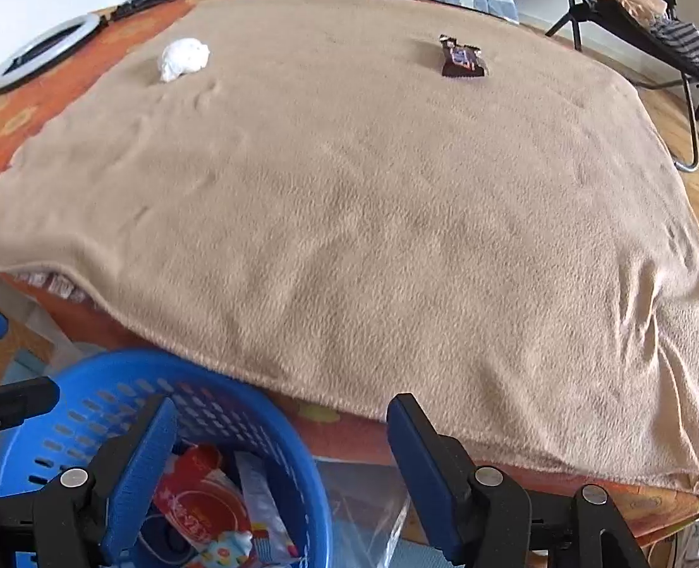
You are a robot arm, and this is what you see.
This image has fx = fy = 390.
Q: From this vantage point, how far off is the tan blanket at [352, 207] (centimetres)? No need to be exact. Format: JSON
A: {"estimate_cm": 23}
Q: I'd like the distance from the camera to the spot at pixel [35, 66]. Answer in centimetres. No need to be exact. Format: JSON
A: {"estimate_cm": 40}
Q: Taking 5 centimetres as the threshold, is the spot at pixel [413, 407] beyond it from the camera? Format: JSON
A: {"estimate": true}
Q: In terms of depth, which comes first from the camera: the spot at pixel [330, 555] or the spot at pixel [433, 26]? Format: JSON
A: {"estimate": "spot at pixel [330, 555]"}
Q: How do the spot at pixel [82, 170] and the spot at pixel [512, 54] compare, which is closer to the camera? Format: JSON
A: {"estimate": "spot at pixel [82, 170]"}
Q: Looking at this photo, what's the depth of the spot at pixel [444, 233] (centimetres)? No need to be exact. Format: JSON
A: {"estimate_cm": 22}
Q: how far away is the tan blanket at [352, 207] from the spot at pixel [433, 26]
Answer in centimetres. No need to be exact. Format: JSON
A: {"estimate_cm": 33}
